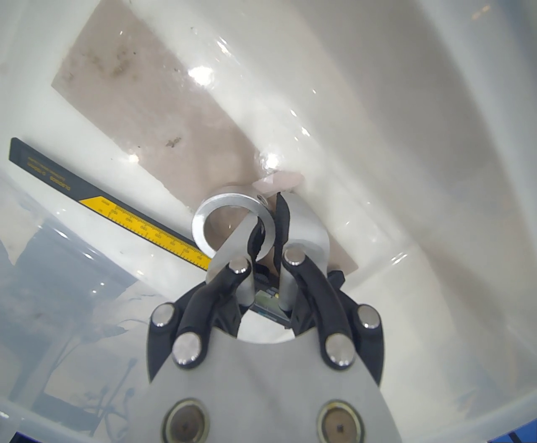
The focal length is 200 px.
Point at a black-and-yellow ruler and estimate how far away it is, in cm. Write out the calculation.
Pixel: (121, 216)
Edge pixels: (102, 215), (113, 197)
Apparent size = sqrt((113 - 102)^2 + (215 - 197)^2) = 21 px
Physical size: about 1.3 cm
Distance = focal length * physical size / apparent size = 200 * 1.3 / 21 = 12.4 cm
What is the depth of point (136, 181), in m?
0.114
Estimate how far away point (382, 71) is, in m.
0.089
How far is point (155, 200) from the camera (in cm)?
11.9
